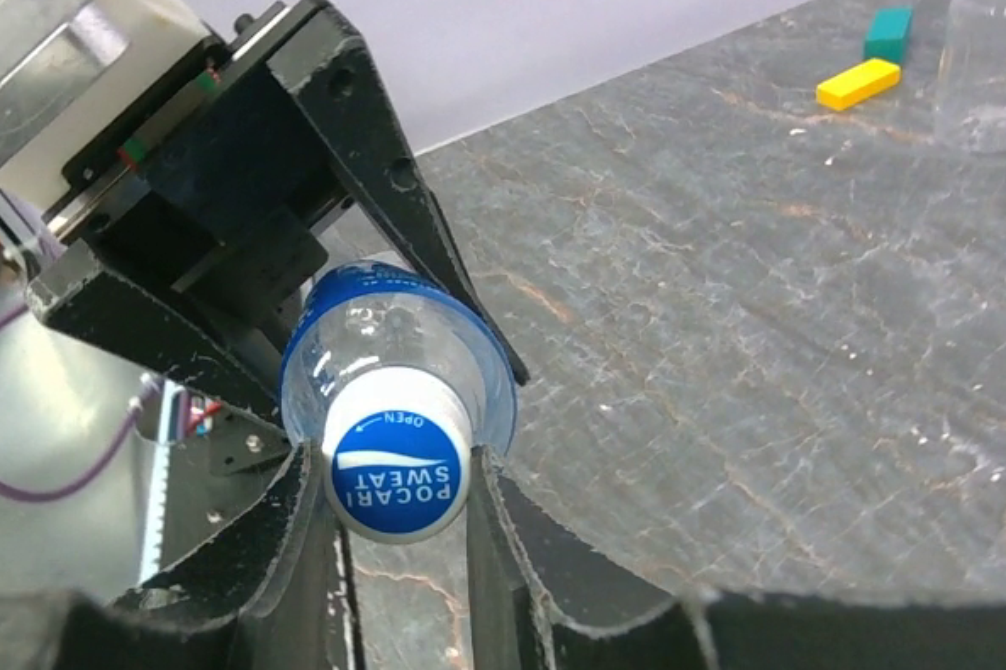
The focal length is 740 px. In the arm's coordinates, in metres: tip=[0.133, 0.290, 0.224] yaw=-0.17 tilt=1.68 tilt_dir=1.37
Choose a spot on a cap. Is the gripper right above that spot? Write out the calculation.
Cap: pixel (396, 423)
Spot straight below the gripper: (402, 456)
Error right in the picture ≈ 0.003 m
Error up in the picture ≈ -0.005 m (measured in the arm's xy plane; from this camera angle, the point appears above the landing spot)
Picture right, in the arm's axes = (cos(yaw), sin(yaw)) = (cos(-0.17), sin(-0.17)) = (0.986, -0.169)
Picture up, in the arm's axes = (-sin(yaw), cos(yaw)) = (0.169, 0.986)
Move = error right * picture right + error up * picture up = 0.003 * (0.986, -0.169) + (-0.005) * (0.169, 0.986) = (0.002, -0.005) m
Goal = tip + move = (0.133, 0.290) + (0.002, -0.005) = (0.135, 0.285) m
Distance to move = sqrt(0.002^2 + (-0.005)^2) = 0.005 m
Lined up (within 0.02 m)? 0.005 < 0.02, so yes
